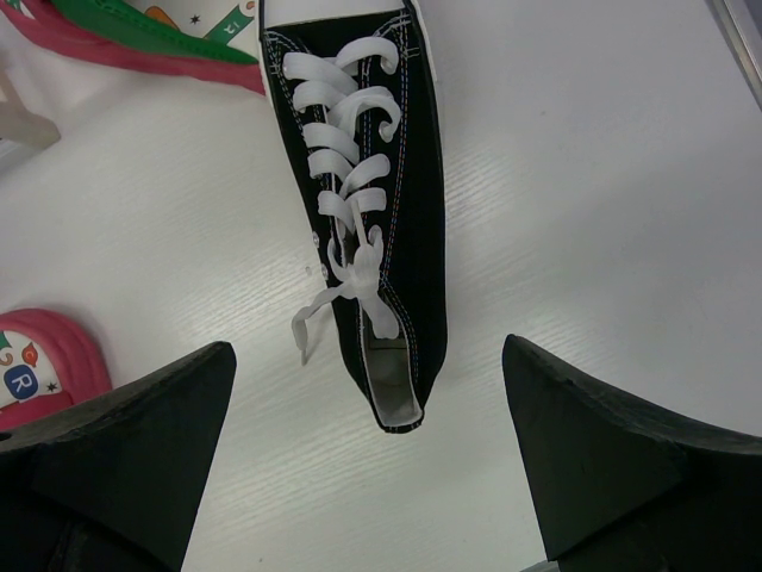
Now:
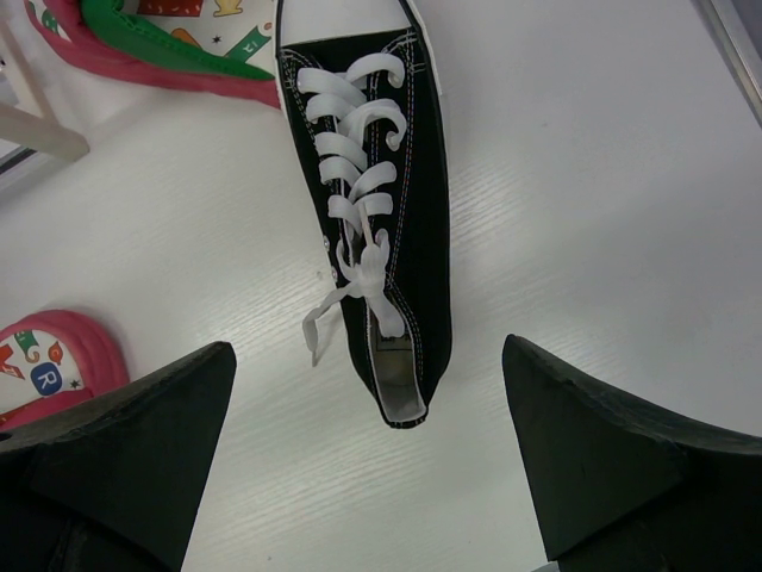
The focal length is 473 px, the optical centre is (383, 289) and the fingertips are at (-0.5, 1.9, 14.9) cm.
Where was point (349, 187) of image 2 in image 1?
[340, 182]
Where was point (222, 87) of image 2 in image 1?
[202, 71]
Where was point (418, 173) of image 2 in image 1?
[412, 165]
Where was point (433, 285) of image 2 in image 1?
[428, 283]
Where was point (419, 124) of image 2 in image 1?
[413, 113]
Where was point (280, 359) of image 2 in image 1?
[268, 358]
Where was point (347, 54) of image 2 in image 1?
[336, 37]
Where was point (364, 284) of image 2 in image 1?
[357, 285]
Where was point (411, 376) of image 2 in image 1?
[405, 377]
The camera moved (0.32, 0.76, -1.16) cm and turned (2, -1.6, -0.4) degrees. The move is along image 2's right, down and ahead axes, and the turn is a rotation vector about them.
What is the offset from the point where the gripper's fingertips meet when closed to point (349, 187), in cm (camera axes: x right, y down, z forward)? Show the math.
In image 1: (340, 182)
Lens distortion: small
With the camera's turn undone = (340, 182) rotated by (-2, 1.6, 0.4) degrees = (354, 199)
Disparity in y = 199 − 187 = 12 px
Pixels from centre = 199 − 289 = -90 px
Depth = (focal length × move down − pixels from centre × move ahead) / disparity = (473 × 0.76 − (-90) × (-1.16)) / 12 = (359.48 − 104.4) / 12 = 255.08 / 12 = 21.3 cm
Right of the camera = (x − centre x) × depth / focal length = (349 − 383) × 21.3 / 473 = -1.5 cm
Down from the camera = (y − centre y) × depth / focal length = (187 − 289) × 21.3 / 473 = -4.6 cm
From the fingertips = (right, down, depth) − fingertips = (-1.5, -4.6, 21.3) − (-0.5, 1.9, 14.9) = (-1.0, -6.5, 6.4) cm
Would the fingertips close on that exact spot? no
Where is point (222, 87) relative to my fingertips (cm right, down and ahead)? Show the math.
In image 1: (202, 71)
Lens distortion: small
With the camera's turn undone = (202, 71) rotated by (-2, 1.6, 0.4) degrees = (221, 92)
Disparity in y = 92 − 87 = 5 px, too small to triangulate
Estimated depth ≈ 30.9 cm
Right of the camera ≈ -10.7 cm
Down from the camera ≈ -13.3 cm
From the fingertips = (right, down, depth) − fingertips = (-10.7, -13.3, 30.9) − (-0.5, 1.9, 14.9) = (-10.2, -15.2, 16.0) cm
Would the fingertips close on that exact spot? no
